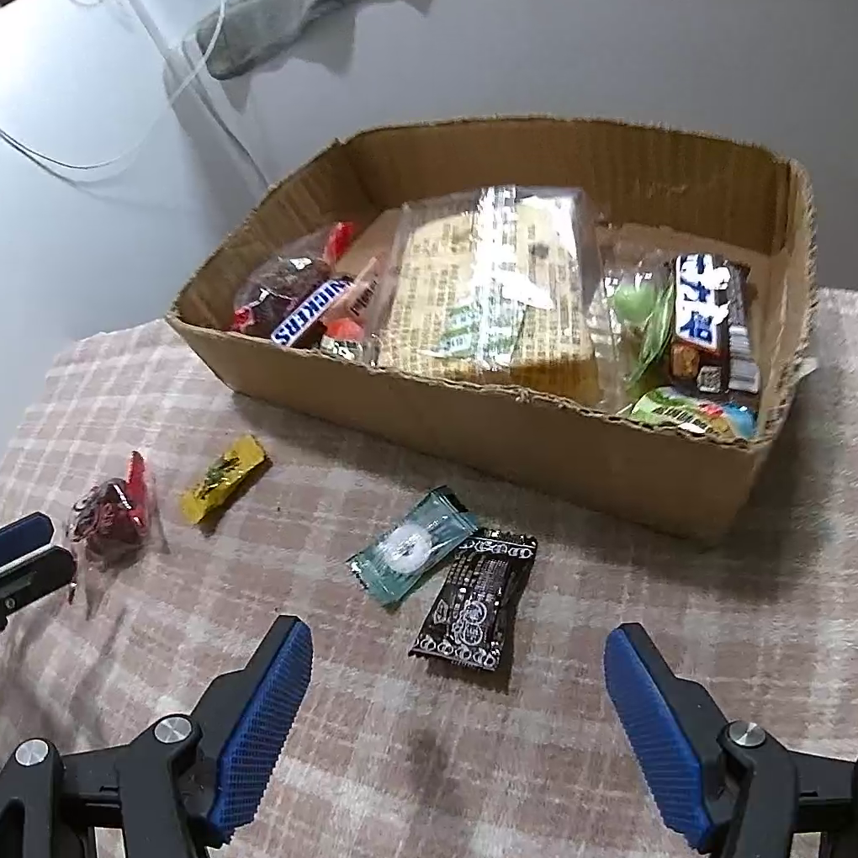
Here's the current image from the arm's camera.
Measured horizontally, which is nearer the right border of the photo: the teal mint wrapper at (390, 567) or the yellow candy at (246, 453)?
The teal mint wrapper.
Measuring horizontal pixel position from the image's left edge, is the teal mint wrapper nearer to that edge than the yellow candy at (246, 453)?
No.
